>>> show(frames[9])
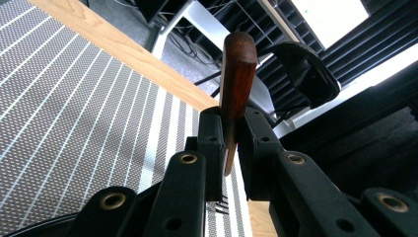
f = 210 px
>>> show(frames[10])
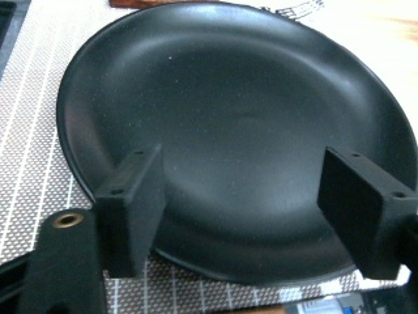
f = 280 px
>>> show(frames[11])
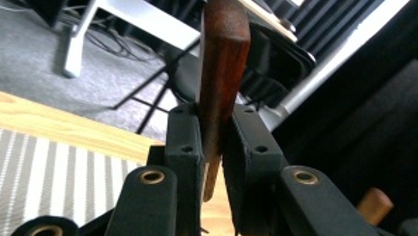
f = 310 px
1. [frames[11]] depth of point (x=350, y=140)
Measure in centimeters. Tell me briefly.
Looks like 166.5 centimeters.
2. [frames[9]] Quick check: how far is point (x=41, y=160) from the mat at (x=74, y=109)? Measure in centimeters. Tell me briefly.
Just about 4.9 centimeters.
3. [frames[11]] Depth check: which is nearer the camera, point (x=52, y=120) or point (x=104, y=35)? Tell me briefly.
Looks like point (x=52, y=120).
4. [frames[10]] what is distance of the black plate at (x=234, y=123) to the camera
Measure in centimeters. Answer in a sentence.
That's 18.5 centimeters.
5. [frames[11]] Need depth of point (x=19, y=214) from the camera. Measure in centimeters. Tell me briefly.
Close to 25.6 centimeters.
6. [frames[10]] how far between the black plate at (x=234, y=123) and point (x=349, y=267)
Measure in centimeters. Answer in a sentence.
The distance is about 10.4 centimeters.
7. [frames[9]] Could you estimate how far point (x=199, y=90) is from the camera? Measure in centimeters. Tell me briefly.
Somewhere near 34.9 centimeters.
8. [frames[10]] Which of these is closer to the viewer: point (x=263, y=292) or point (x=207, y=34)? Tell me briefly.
Point (x=263, y=292), by the look of it.
